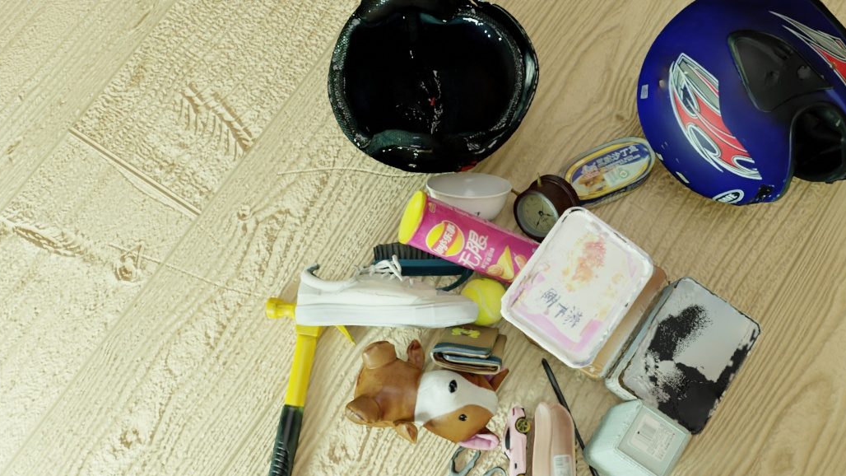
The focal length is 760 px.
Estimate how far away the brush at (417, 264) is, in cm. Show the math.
Edge pixels: (374, 247), (464, 282)
Physical span parallel to the image plane ≈ 13.4 cm
Apparent span = sqrt((464 - 374)^2 + (282 - 247)^2) = 97 px
Depth = focal length * physical span / apparent span = 760 * 13.4 / 97 = 105.0 cm
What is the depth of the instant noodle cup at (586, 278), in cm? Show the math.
Edge pixels: (617, 231), (537, 343)
Physical span parallel to the image plane ≈ 17.5 cm
Apparent span = sqrt((617 - 537)^2 + (343 - 231)^2) = 138 px
Depth = focal length * physical span / apparent span = 760 * 17.5 / 138 = 96.4 cm
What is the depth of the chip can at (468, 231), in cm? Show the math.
Edge pixels: (403, 212), (524, 266)
Physical span parallel to the image plane ≈ 17.4 cm
Apparent span = sqrt((524 - 403)^2 + (266 - 212)^2) = 133 px
Depth = focal length * physical span / apparent span = 760 * 17.4 / 133 = 99.4 cm
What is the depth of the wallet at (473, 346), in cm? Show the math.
Edge pixels: (429, 350), (502, 360)
Physical span parallel to the image plane ≈ 9.6 cm
Apparent span = sqrt((502 - 429)^2 + (360 - 350)^2) = 74 px
Depth = focal length * physical span / apparent span = 760 * 9.6 / 74 = 98.6 cm
